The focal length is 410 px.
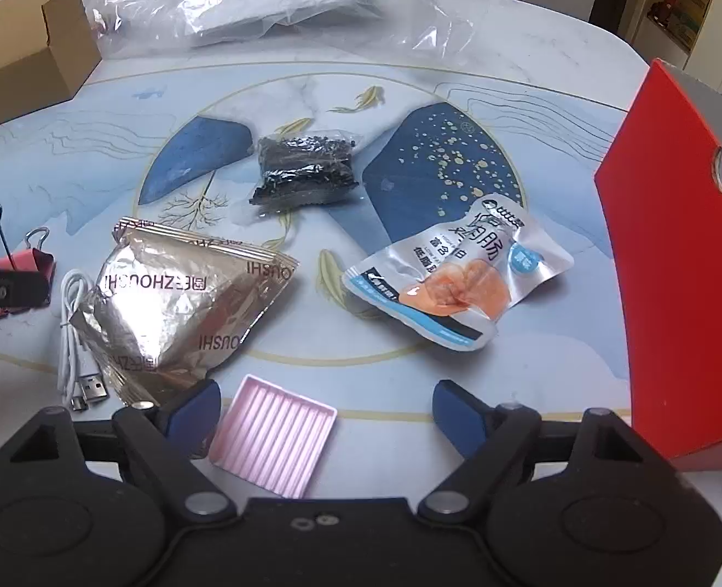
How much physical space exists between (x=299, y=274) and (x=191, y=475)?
0.151 m

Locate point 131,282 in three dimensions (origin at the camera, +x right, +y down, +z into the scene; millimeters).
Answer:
(-97, -5, 153)

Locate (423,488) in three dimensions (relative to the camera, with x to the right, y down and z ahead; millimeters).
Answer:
(28, 82, 157)

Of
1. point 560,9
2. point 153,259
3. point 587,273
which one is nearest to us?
point 153,259

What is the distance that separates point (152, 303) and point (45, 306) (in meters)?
0.106

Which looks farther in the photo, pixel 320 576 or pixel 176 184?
pixel 176 184

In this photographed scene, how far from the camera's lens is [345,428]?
0.169 meters

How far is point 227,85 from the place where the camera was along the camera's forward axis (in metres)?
0.298

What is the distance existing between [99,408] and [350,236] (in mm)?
160

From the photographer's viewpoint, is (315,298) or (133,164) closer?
(315,298)

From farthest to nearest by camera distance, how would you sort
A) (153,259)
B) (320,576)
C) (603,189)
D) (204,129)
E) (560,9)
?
(560,9) > (204,129) > (603,189) > (153,259) > (320,576)

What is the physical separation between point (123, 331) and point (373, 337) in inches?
4.41

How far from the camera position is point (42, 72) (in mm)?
262

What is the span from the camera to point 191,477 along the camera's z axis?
0.199 ft

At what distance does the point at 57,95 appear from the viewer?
0.291 m

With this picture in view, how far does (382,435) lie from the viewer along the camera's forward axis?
0.552ft

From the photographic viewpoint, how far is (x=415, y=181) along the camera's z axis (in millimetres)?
245

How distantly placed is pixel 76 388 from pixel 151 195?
13.2 centimetres

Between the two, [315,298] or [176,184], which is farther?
[176,184]

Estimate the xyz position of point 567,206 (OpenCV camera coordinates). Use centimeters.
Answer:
(13.9, -5.8, 24.4)

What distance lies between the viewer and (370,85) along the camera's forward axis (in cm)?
30.1

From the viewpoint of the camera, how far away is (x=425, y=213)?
0.761 feet

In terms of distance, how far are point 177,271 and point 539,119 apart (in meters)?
0.297
